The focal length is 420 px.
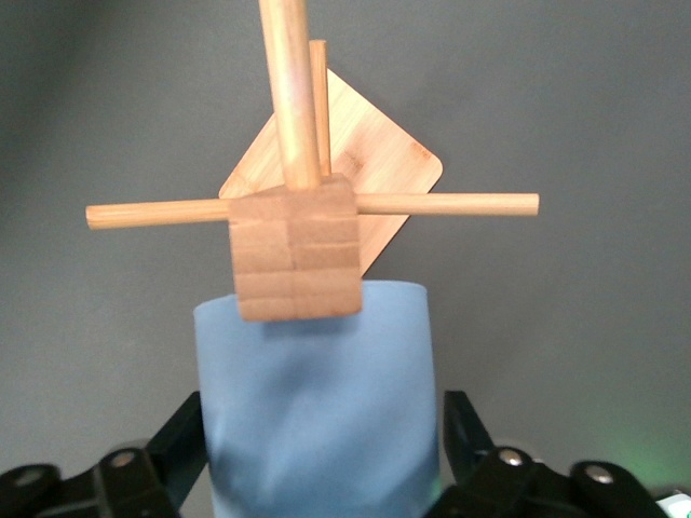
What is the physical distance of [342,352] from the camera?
0.368 ft

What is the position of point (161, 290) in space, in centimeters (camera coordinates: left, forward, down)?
(19.5, 43.4, 3.1)

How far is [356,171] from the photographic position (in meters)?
0.409

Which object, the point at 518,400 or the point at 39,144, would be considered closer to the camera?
the point at 39,144

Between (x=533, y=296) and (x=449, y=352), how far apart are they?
0.108m

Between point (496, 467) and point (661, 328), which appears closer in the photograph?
point (496, 467)

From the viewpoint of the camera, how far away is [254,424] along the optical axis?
0.114 m

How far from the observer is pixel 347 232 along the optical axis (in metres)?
0.081

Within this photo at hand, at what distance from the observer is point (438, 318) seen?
44.9cm

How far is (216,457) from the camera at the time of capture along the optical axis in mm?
123

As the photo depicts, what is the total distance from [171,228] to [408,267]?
0.246 m

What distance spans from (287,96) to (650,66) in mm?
459

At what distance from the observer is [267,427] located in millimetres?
113

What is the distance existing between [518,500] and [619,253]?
0.433m

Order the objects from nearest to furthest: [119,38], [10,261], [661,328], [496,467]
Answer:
1. [496,467]
2. [119,38]
3. [10,261]
4. [661,328]

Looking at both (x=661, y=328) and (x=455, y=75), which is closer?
(x=455, y=75)

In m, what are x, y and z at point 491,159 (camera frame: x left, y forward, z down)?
(-0.143, 0.416, -0.101)

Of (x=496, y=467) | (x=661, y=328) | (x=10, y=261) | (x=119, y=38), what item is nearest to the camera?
(x=496, y=467)

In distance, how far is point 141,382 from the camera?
454mm

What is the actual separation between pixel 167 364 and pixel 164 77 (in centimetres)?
29.3

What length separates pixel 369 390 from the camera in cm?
11.3

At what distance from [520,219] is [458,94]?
14.1 cm

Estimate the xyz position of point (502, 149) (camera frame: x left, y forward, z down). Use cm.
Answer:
(-15.3, 41.5, -11.1)
